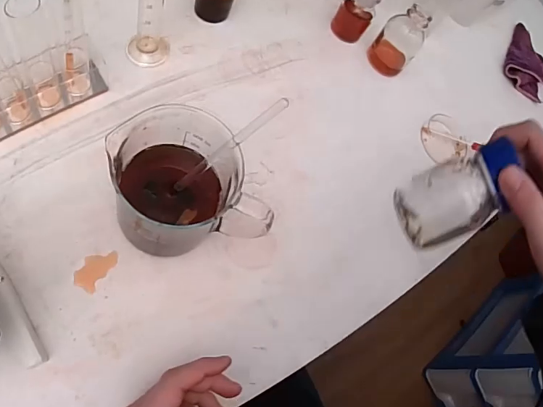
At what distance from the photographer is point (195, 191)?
375 millimetres

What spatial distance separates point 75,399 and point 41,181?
0.691 ft

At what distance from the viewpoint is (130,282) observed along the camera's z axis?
0.387m

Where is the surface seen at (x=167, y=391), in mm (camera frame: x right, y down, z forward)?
(-69, 135, 292)

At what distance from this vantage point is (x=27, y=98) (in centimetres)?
38.9

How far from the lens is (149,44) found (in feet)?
1.500

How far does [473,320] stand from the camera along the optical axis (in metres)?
1.370

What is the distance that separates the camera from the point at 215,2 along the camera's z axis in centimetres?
48.7

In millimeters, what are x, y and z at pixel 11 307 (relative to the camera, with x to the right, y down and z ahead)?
(-220, 90, 328)

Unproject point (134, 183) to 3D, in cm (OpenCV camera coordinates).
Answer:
(-11.2, -1.7, 35.6)

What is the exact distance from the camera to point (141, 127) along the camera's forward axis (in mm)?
329

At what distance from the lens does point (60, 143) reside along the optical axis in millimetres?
403

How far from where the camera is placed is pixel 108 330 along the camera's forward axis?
0.366 metres
